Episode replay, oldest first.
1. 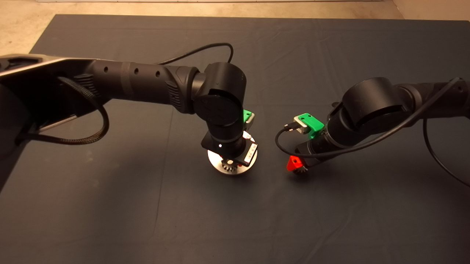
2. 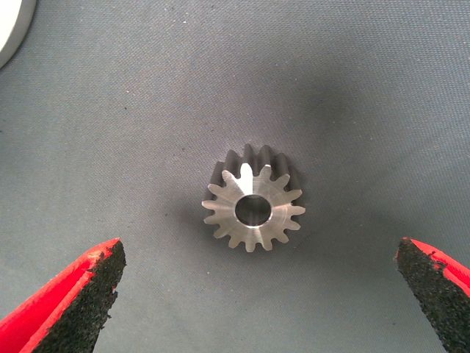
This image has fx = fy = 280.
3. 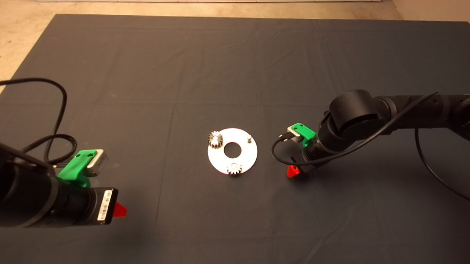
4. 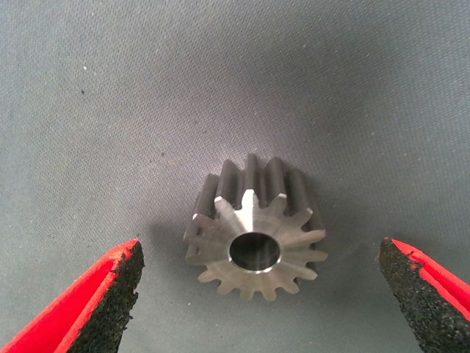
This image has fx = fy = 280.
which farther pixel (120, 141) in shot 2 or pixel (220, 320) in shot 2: pixel (220, 320) in shot 2
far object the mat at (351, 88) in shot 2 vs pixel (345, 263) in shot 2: pixel (345, 263) in shot 2
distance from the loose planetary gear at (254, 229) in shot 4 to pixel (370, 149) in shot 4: 4.7 centimetres
